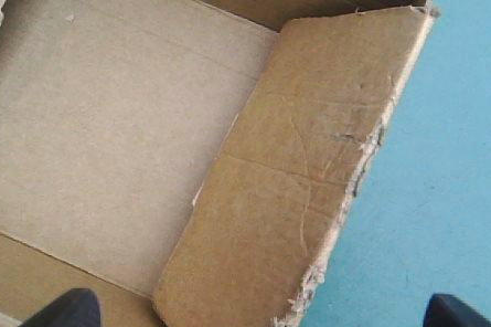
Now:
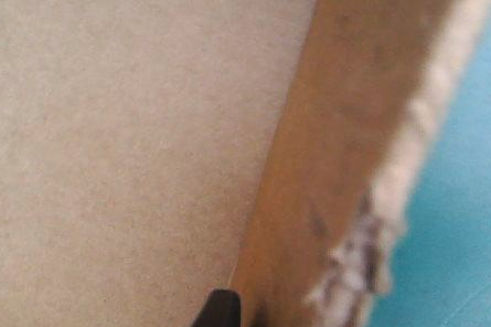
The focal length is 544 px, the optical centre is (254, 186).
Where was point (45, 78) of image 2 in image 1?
[178, 116]
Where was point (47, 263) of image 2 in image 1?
[163, 215]
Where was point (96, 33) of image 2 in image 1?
[209, 96]
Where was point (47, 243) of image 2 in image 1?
[165, 203]
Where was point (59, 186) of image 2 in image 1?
[177, 171]
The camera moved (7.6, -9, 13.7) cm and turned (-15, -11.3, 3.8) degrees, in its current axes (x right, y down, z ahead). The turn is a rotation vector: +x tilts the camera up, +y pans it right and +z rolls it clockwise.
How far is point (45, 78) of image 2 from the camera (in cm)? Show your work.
Match in image 1: (178, 116)
Lens distortion: small
Without the rotation = (178, 116) rotated by (15, 11.3, -3.8) degrees = (275, -34)
Shift in x = 275 − 45 = 230 px
Pixels from centre = 275 − 254 = 21 px
Depth = (focal length × move right − pixels from centre × move ahead) / shift = (544 × 7.6 − 21 × 13.7) / 230 = (4134.4 − 287.7) / 230 = 3846.7 / 230 = 16.7 cm
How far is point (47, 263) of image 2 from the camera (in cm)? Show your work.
Match in image 1: (163, 215)
Lens distortion: small
Without the rotation = (163, 215) rotated by (15, 11.3, -3.8) degrees = (268, 74)
Shift in x = 268 − 47 = 221 px
Pixels from centre = 268 − 254 = 14 px
Depth = (focal length × move right − pixels from centre × move ahead) / shift = (544 × 7.6 − 14 × 13.7) / 221 = (4134.4 − 191.8) / 221 = 3942.6 / 221 = 17.8 cm
